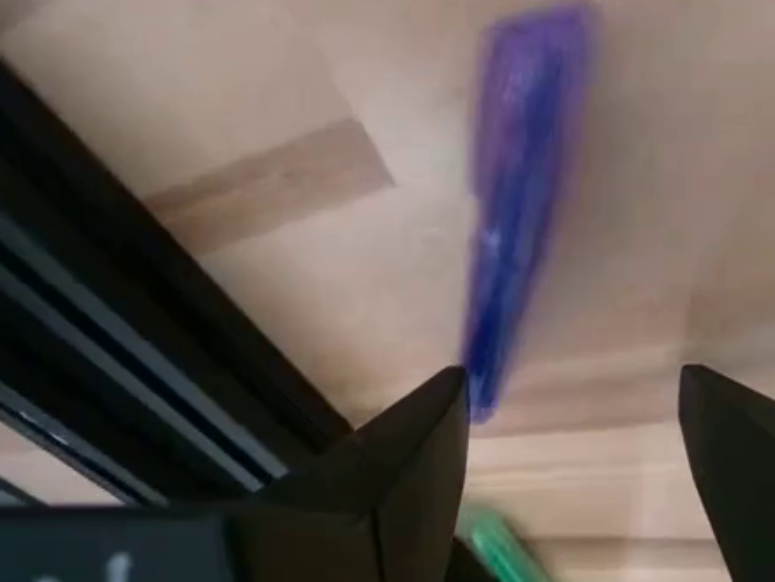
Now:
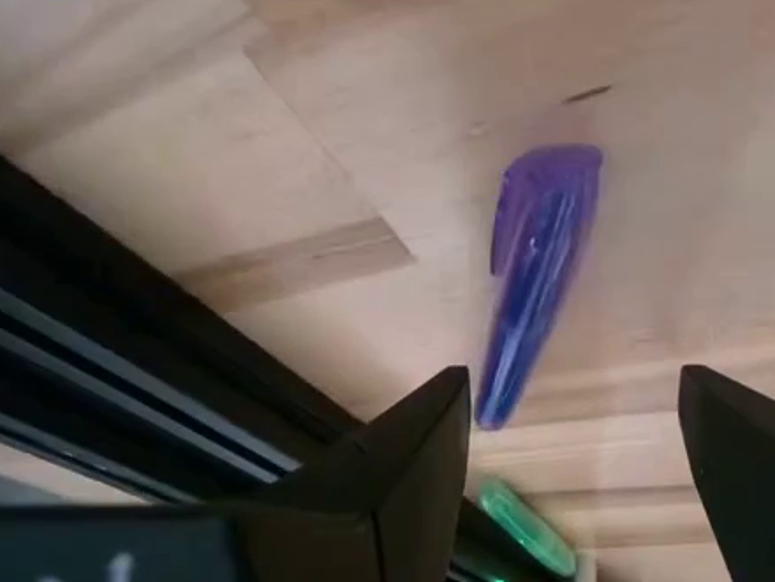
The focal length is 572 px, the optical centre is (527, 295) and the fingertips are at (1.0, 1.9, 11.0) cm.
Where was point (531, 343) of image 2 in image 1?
[515, 296]
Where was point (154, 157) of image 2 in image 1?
[124, 38]
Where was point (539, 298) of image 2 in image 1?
[525, 230]
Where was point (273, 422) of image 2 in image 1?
[251, 404]
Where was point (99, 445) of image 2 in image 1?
[83, 428]
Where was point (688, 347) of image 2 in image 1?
[692, 329]
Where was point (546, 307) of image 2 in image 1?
[531, 244]
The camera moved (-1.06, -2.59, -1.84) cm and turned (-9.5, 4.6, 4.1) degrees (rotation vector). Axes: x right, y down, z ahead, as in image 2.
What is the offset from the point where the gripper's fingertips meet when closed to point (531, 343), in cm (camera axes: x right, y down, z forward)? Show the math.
Match in image 1: (515, 296)
Lens distortion: small
Corrected for the turn = (515, 296) rotated by (9.5, -4.6, -4.1) degrees = (465, 203)
Disparity in y = 203 - 343 = -140 px
Pixels from centre = 203 - 295 = -92 px
Depth = (focal length · move down - pixels from centre · move ahead) / disparity = (572 · (-2.59) - (-92) · (-1.84)) / (-140) = (-1481.48 - 169.28) / (-140) = -1650.76 / (-140) = 11.8 cm
Right of the camera = (x - centre x) · depth / focal length = (531 - 527) · 11.8 / 572 = 0.1 cm
Down from the camera = (y - centre y) · depth / focal length = (343 - 295) · 11.8 / 572 = 1.0 cm
Offset = (right, down, depth) - fingertips = (0.1, 1.0, 11.8) - (1.0, 1.9, 11.0) = (-0.9, -0.9, 0.8) cm
Between the fingers? maybe
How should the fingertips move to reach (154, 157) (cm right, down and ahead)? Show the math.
Match in image 1: (124, 38)
Lens distortion: small
Corrected for the turn = (124, 38) rotated by (9.5, -4.6, -4.1) degrees = (-18, -72)
Disparity in y = -72 - 157 = -229 px
Pixels from centre = -72 - 295 = -367 px
Depth = (focal length · move down - pixels from centre · move ahead) / disparity = (572 · (-2.59) - (-367) · (-1.84)) / (-229) = (-1481.48 - 675.28) / (-229) = -2156.76 / (-229) = 9.4 cm
Right of the camera = (x - centre x) · depth / focal length = (154 - 527) · 9.4 / 572 = -6.1 cm
Down from the camera = (y - centre y) · depth / focal length = (157 - 295) · 9.4 / 572 = -2.3 cm
Offset = (right, down, depth) - fingertips = (-6.1, -2.3, 9.4) - (1.0, 1.9, 11.0) = (-7.1, -4.2, -1.6) cm
Between the fingers? no
